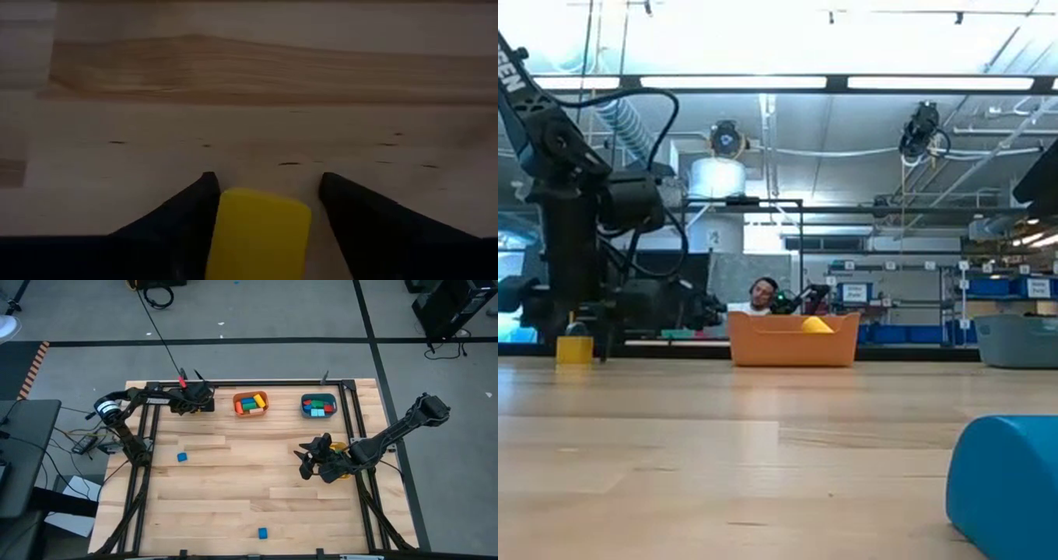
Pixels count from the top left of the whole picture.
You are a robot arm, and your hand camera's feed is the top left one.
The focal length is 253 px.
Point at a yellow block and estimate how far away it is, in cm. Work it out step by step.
Location: (258, 232)
Opposite edges: (213, 232), (306, 244)
Size in the image = sqrt((306 - 213)^2 + (244 - 232)^2) = 94 px
Actual size: about 3.1 cm
Distance = focal length * actual size / size in the image = 253 * 3.1 / 94 = 8.3 cm
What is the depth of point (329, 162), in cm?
10.5
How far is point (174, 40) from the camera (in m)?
0.113
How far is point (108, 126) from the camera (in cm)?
11.0
